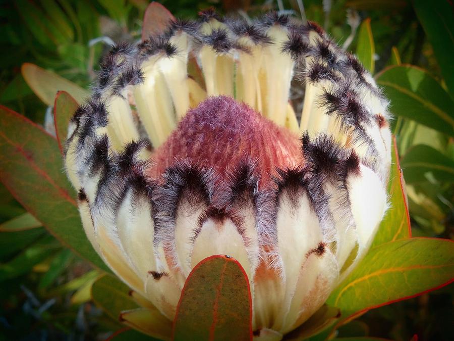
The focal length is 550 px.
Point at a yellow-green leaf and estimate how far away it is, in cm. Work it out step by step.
Pixel: (50, 84)
Edge pixels: (22, 72), (86, 98)
Size in pixels = √((86 − 22)² + (98 − 72)²) = 69 px
Actual size ≈ 2.5 cm
Distance = focal length × actual size ÷ size in pixels = 550 × 2.5 ÷ 69 = 19.9 cm
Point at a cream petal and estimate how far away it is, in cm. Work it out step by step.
Pixel: (294, 241)
Edge pixels: (279, 329), (301, 188)
Size in pixels = √((301 − 279)² + (329 − 188)²) = 143 px
Actual size ≈ 3.3 cm
Distance = focal length × actual size ÷ size in pixels = 550 × 3.3 ÷ 143 = 12.7 cm
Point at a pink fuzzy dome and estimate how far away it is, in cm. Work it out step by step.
Pixel: (228, 141)
Edge pixels: (169, 138), (297, 144)
Size in pixels = √((297 − 169)² + (144 − 138)²) = 128 px
Actual size ≈ 3.8 cm
Distance = focal length × actual size ÷ size in pixels = 550 × 3.8 ÷ 128 = 16.3 cm
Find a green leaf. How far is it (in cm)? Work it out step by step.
Pixel: (397, 207)
Edge pixels: (392, 240), (395, 139)
Size in pixels = √((395 − 392)² + (240 − 139)²) = 101 px
Actual size ≈ 2.8 cm
Distance = focal length × actual size ÷ size in pixels = 550 × 2.8 ÷ 101 = 15.2 cm
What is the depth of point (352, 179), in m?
0.13
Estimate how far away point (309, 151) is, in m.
0.14
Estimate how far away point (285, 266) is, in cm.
13.2
